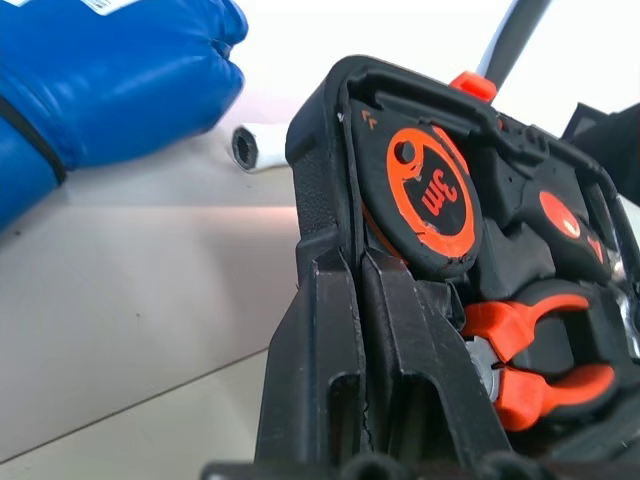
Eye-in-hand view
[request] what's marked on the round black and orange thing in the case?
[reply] it has "3m" printed in orange, inside an orange ring.
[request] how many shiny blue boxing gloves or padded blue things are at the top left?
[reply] just one
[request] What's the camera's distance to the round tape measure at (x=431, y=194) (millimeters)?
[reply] 123
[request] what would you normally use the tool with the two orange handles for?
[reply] gripping or cutting things
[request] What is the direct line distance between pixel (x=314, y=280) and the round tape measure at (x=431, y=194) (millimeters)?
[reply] 63
